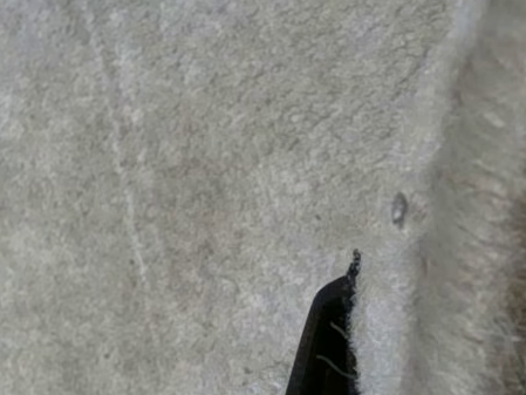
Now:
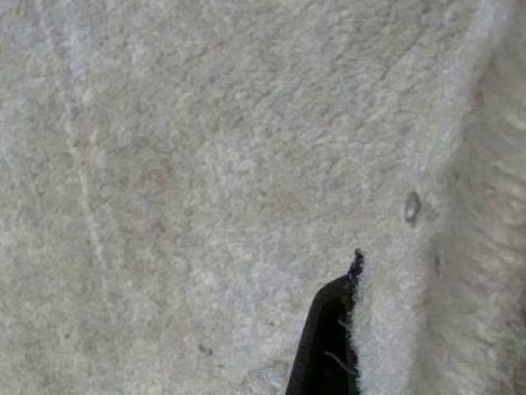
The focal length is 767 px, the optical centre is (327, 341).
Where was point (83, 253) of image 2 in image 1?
[127, 273]
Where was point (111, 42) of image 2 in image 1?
[164, 62]
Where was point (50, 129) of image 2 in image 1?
[97, 148]
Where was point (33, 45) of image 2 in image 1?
[82, 63]
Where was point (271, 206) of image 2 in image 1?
[325, 230]
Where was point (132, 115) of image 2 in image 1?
[183, 135]
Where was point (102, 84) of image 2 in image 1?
[152, 104]
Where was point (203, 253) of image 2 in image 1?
[252, 276]
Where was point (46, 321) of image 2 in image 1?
[85, 341]
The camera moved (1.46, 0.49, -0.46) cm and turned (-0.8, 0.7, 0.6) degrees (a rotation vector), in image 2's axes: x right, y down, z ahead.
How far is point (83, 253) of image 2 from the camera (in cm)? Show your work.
In image 1: (127, 273)
Lens distortion: small
Without the rotation = (127, 273) rotated by (0.8, -0.7, -0.6) degrees = (116, 264)
Parallax in x = 116 - 83 = 33 px
Pixels from centre = 116 - 327 = -211 px
Depth = (focal length * move right - pixels from centre * move ahead) / parallax = (767 * 1.46 - (-211) * (-0.46)) / 33 = (1119.82 - 97.06) / 33 = 1022.76 / 33 = 31.0 cm
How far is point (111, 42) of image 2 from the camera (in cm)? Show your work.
In image 1: (164, 62)
Lens distortion: small
Without the rotation = (164, 62) rotated by (0.8, -0.7, -0.6) degrees = (150, 51)
Parallax in x = 150 - 111 = 39 px
Pixels from centre = 150 - 327 = -177 px
Depth = (focal length * move right - pixels from centre * move ahead) / parallax = (767 * 1.46 - (-177) * (-0.46)) / 39 = (1119.82 - 81.42) / 39 = 1038.4 / 39 = 26.6 cm
